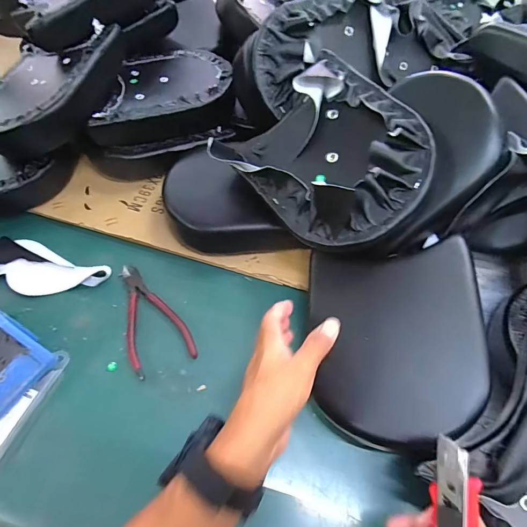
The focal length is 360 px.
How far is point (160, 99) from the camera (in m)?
0.529
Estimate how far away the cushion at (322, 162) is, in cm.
38.7
